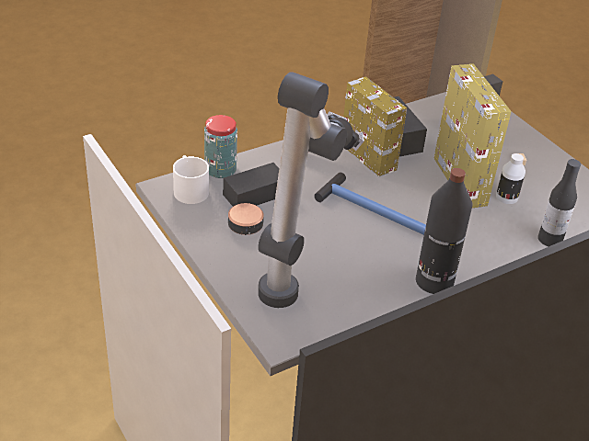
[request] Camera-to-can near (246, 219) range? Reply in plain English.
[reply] Roughly 2.16 m from the viewpoint.
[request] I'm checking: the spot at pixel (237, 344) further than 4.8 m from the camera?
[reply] No.
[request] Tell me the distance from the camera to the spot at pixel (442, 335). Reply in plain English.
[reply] Maybe 1.88 m.
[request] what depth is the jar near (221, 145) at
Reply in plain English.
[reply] Around 2.26 m.
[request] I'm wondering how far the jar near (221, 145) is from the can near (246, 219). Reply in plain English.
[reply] Roughly 0.22 m in a straight line.
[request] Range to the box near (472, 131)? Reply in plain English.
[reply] It's roughly 2.19 m from the lens.
